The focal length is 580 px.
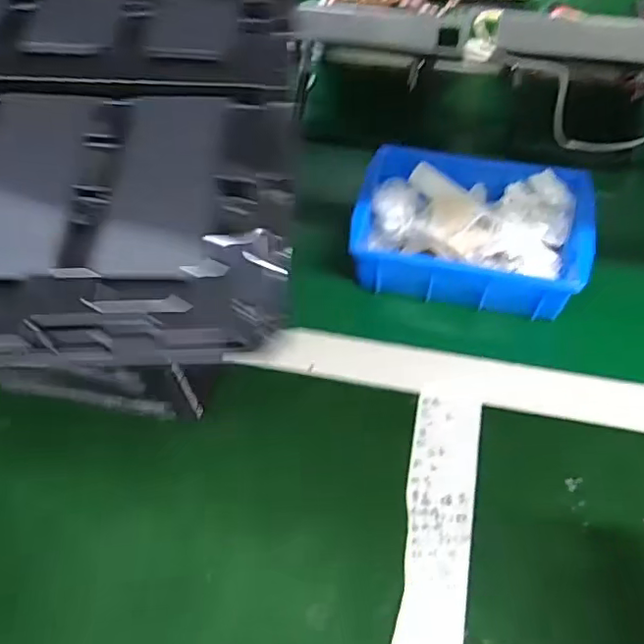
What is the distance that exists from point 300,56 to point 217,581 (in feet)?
1.799

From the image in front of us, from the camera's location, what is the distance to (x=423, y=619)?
0.409 meters

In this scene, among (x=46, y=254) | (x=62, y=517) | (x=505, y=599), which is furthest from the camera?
(x=62, y=517)

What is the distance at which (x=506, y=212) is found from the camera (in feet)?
1.696

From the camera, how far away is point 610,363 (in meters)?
0.602

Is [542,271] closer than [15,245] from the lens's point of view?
No

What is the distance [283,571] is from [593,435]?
0.264 meters

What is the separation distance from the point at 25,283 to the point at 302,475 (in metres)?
0.304

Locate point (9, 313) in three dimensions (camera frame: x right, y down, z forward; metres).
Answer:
(-0.109, -0.003, 0.204)

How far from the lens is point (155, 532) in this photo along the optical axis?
0.451 meters

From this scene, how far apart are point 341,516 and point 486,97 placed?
0.537 metres

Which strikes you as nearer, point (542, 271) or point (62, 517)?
point (62, 517)

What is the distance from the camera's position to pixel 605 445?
1.516 feet

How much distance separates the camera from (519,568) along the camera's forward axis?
42.1 cm

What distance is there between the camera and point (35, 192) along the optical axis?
23.8 centimetres

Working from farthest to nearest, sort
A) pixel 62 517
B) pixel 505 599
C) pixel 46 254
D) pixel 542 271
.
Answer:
pixel 542 271 → pixel 62 517 → pixel 505 599 → pixel 46 254

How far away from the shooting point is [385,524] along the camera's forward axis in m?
0.445

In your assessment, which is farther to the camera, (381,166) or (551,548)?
(381,166)

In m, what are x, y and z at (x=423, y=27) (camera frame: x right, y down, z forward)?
(0.103, -0.298, 0.594)

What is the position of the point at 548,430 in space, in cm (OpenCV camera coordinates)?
(18.1, 8.7, 46.8)

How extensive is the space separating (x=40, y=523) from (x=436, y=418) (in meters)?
0.326

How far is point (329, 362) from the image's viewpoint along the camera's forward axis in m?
0.521

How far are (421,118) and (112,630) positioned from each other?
2.077 ft
